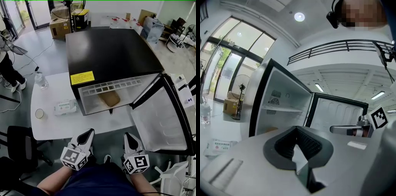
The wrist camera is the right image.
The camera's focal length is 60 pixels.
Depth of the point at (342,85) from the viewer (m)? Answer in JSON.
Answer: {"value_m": 2.61}
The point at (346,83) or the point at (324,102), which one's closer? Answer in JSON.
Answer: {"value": "point at (324,102)"}
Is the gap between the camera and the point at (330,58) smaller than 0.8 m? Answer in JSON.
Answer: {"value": false}
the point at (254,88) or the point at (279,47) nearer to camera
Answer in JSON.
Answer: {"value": "point at (254,88)"}
